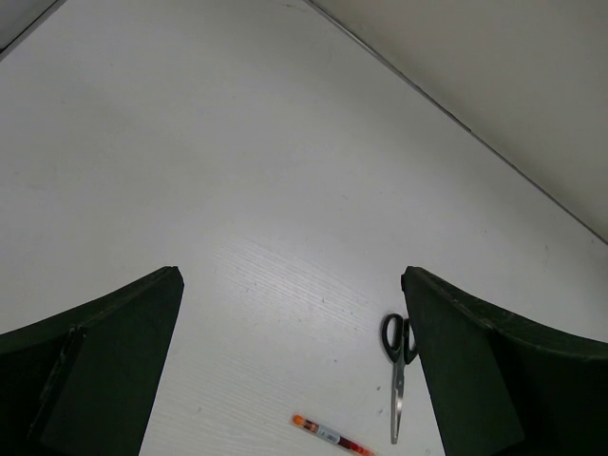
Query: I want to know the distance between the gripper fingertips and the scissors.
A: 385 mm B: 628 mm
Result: A
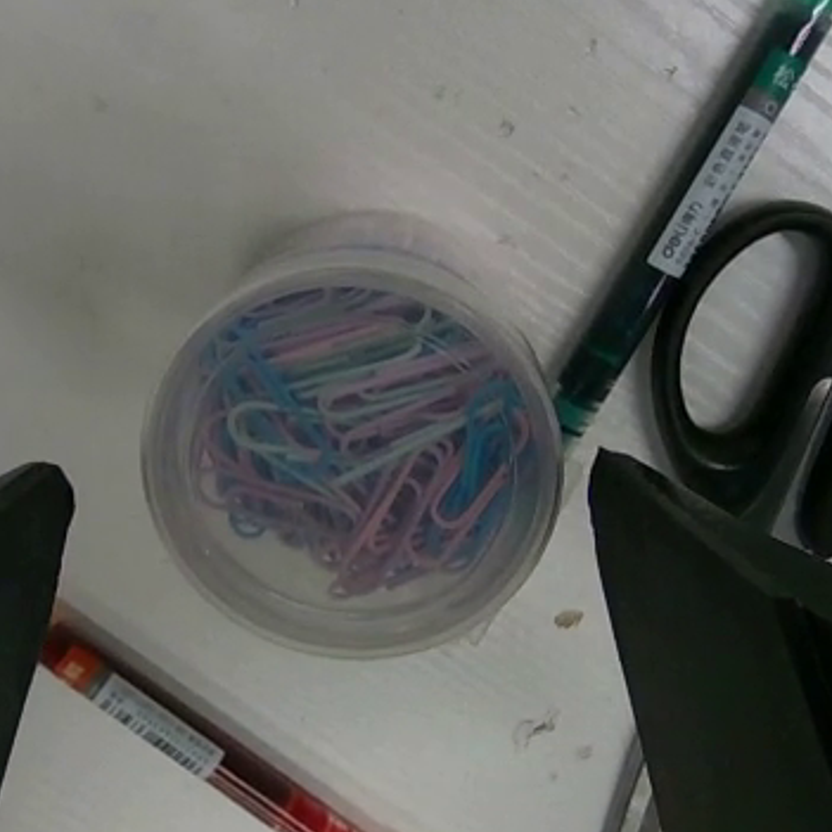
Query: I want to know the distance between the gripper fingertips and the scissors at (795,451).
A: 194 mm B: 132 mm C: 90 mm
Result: C
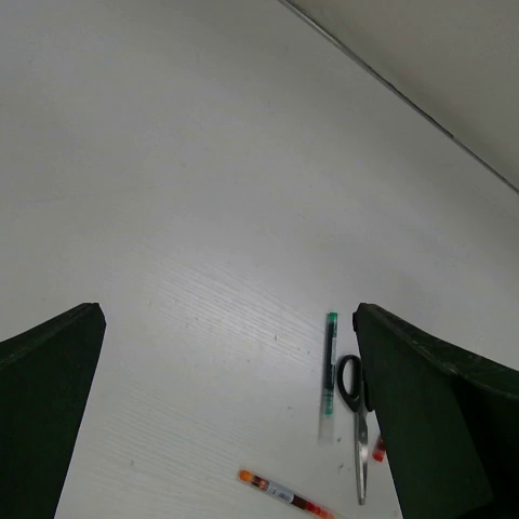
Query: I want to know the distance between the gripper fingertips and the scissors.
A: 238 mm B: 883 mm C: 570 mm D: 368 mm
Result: D
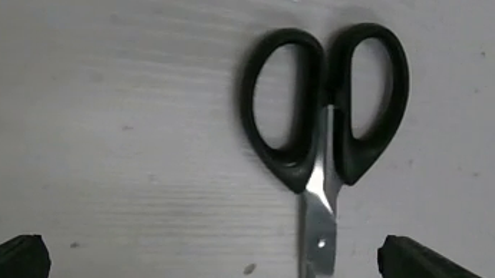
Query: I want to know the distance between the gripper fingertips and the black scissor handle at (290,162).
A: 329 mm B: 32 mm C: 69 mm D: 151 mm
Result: C
